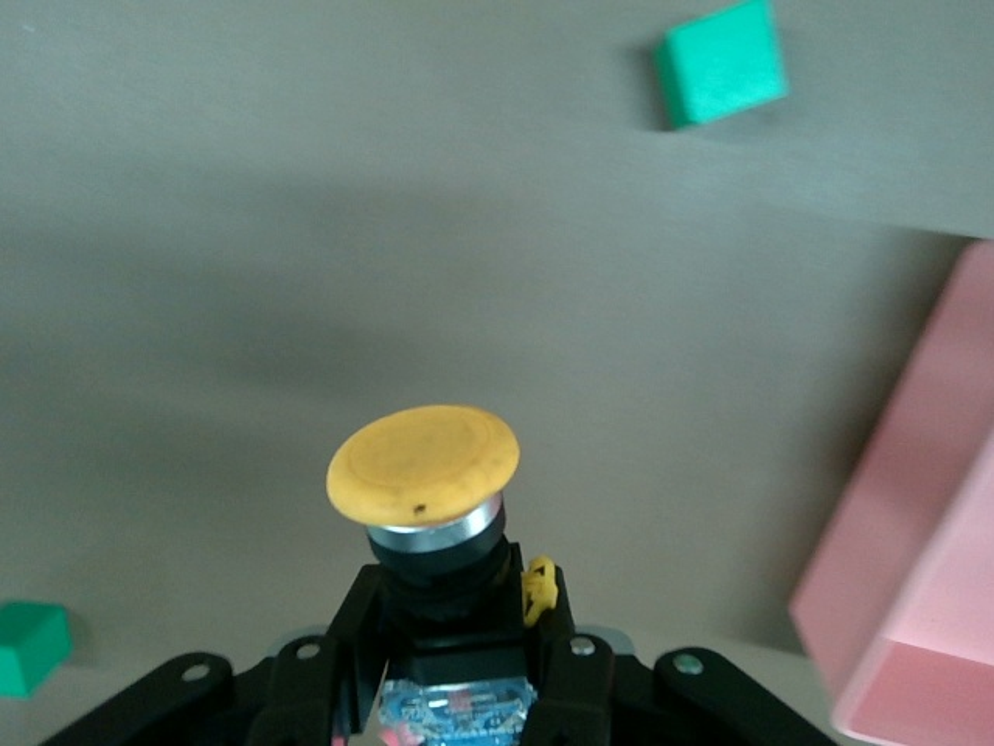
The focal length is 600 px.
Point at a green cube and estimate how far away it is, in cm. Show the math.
Pixel: (36, 644)
Opposite edges: (35, 603), (35, 687)
Apparent size = 687 - 603 = 84 px
Actual size: about 6.6 cm
Depth = focal length * actual size / apparent size = 600 * 6.6 / 84 = 47.1 cm
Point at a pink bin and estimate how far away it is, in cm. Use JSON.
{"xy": [892, 606], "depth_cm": 35.3}
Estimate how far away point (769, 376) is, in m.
0.410
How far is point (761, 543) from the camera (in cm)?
45.2
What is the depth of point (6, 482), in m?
0.475
